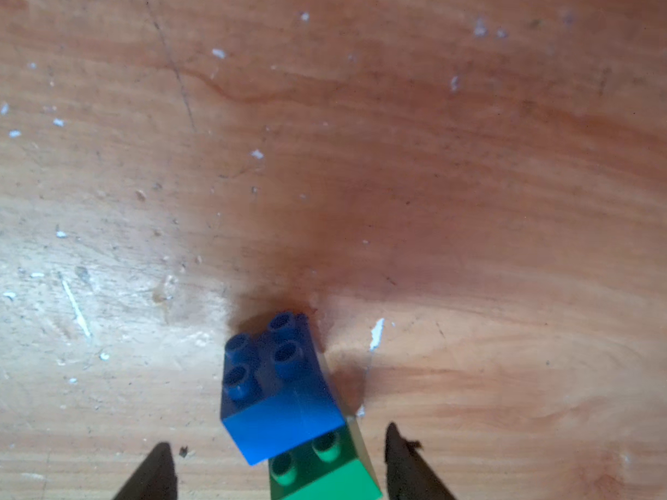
### Do you know how wide the blue brick at (279, 409) is? (Unit: millimeters) Format: JSON
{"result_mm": 31}

### distance camera the blue brick at (279, 409)
(Unit: millimeters) Format: JSON
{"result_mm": 104}

### distance from the blue brick at (279, 409) to the green brick at (323, 480)? (Unit: millimeters) Format: JSON
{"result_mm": 31}

### Checking: how far is the green brick at (323, 480) from my camera right now? (Unit: millimeters) Format: JSON
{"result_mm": 116}

